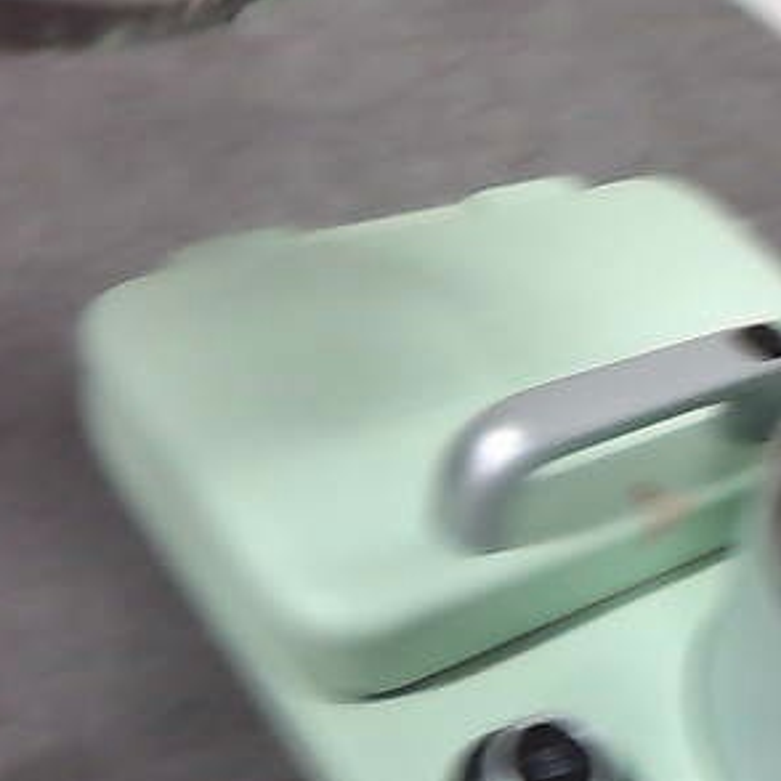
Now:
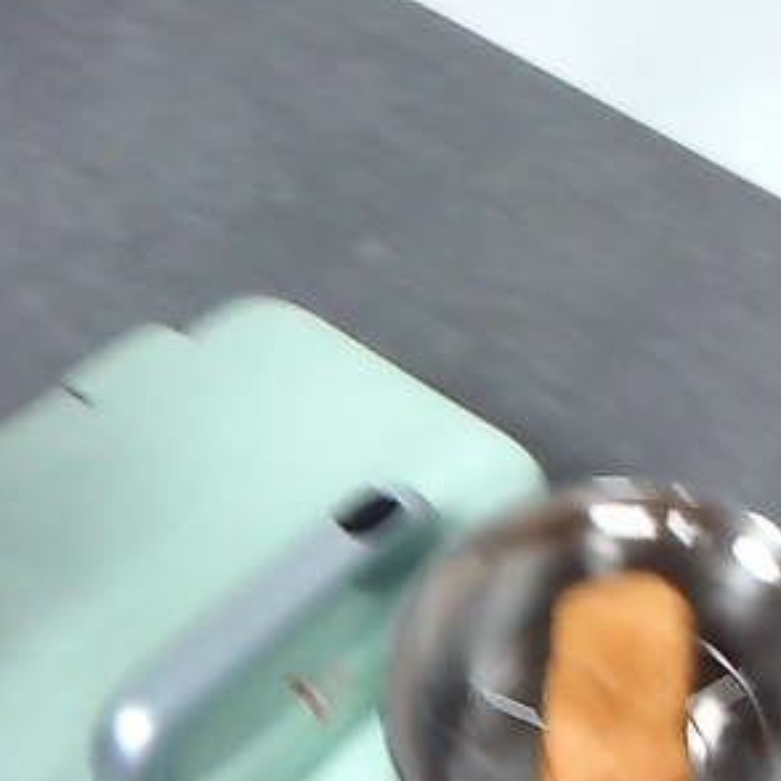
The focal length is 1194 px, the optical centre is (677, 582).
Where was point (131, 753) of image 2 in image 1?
[489, 469]
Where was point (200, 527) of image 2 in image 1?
[575, 337]
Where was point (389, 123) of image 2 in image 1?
[775, 134]
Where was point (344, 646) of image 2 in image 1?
[696, 479]
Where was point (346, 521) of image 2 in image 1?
[749, 341]
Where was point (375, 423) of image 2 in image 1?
[760, 307]
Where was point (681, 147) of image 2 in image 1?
out of view
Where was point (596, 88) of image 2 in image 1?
out of view
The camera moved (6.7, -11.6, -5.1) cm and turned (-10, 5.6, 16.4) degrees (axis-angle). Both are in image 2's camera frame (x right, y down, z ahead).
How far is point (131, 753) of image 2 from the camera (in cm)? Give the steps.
Match in image 1: (489, 469)
Lens distortion: small
Corrected for the turn = (489, 469) rotated by (10, -5.6, -16.4) degrees = (305, 330)
Disparity in y = 330 - 753 = -423 px
Pixels from centre = 330 - 582 = -252 px
Depth = (focal length * move down - pixels from centre * move ahead) / disparity = (1194 * (-11.6) - (-252) * (-5.1)) / (-423) = (-13850.4 - 1285.2) / (-423) = -15135.6 / (-423) = 35.8 cm
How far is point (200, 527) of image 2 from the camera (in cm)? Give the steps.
Match in image 1: (575, 337)
Lens distortion: small
Corrected for the turn = (575, 337) rotated by (10, -5.6, -16.4) degrees = (348, 166)
Disparity in y = 166 - 527 = -361 px
Pixels from centre = 166 - 582 = -416 px
Depth = (focal length * move down - pixels from centre * move ahead) / disparity = (1194 * (-11.6) - (-416) * (-5.1)) / (-361) = (-13850.4 - 2121.6) / (-361) = -15972 / (-361) = 44.2 cm
